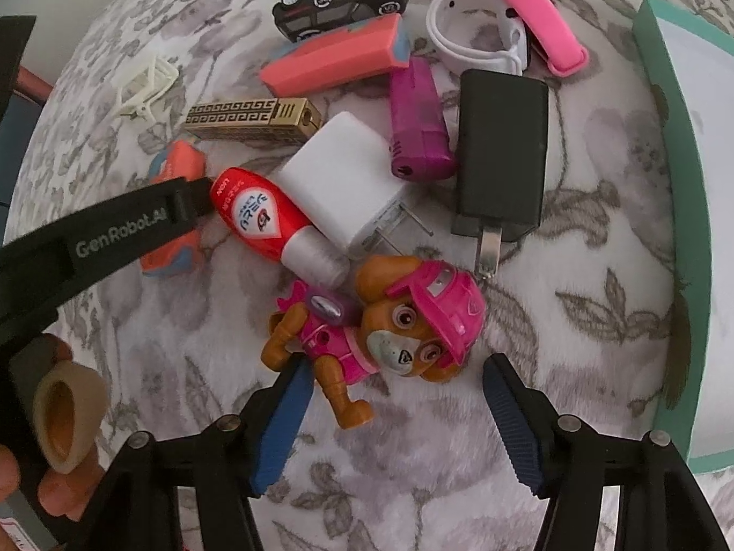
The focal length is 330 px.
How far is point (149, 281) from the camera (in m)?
0.16
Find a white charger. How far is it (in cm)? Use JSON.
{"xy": [340, 179], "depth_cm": 11.3}
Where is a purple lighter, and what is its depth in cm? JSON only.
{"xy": [420, 138], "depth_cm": 10.4}
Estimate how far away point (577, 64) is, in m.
0.11
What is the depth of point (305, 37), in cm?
14.0
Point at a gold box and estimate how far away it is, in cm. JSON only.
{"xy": [280, 121], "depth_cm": 13.0}
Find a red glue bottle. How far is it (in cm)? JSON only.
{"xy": [256, 210], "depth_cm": 12.4}
